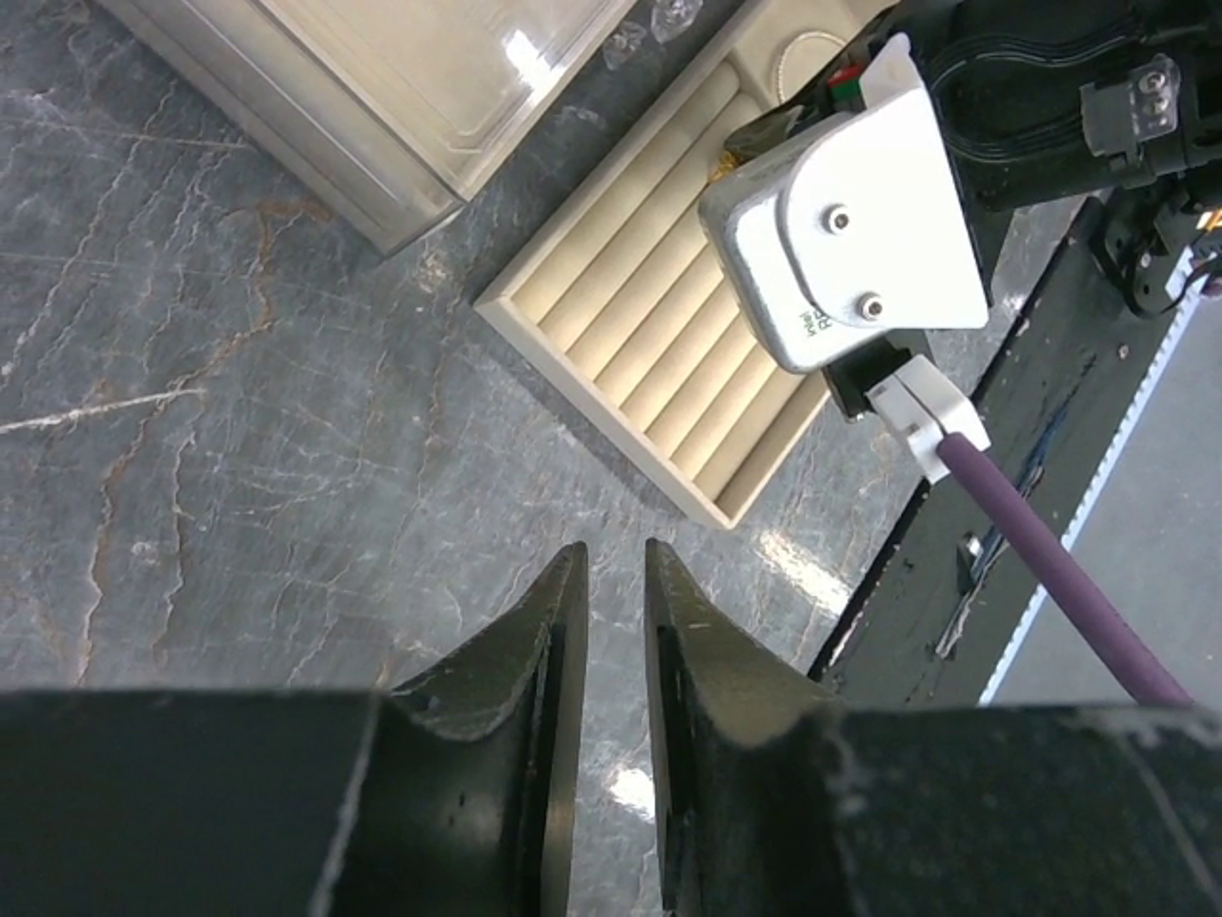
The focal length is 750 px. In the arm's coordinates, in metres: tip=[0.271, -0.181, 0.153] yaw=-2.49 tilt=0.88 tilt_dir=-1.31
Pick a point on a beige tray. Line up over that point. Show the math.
Beige tray: at (617, 304)
Going straight down, the gripper lands at: (453, 481)
Error right in the picture: about 0.062 m
Error up in the picture: about 0.067 m
Picture right, in the arm's axes = (cos(yaw), sin(yaw)) = (cos(-2.49), sin(-2.49)) = (-0.795, -0.606)
Picture up, in the arm's axes = (-sin(yaw), cos(yaw)) = (0.606, -0.795)
Move = error right * picture right + error up * picture up = 0.062 * (-0.795, -0.606) + 0.067 * (0.606, -0.795) = (-0.009, -0.091) m
New position = tip + move = (0.271, -0.181) + (-0.009, -0.091) = (0.262, -0.272) m
Length of the move = sqrt((-0.009)^2 + (-0.091)^2) = 0.091 m
Lined up already (within 0.02 m)? 0.091 >= 0.02, so no
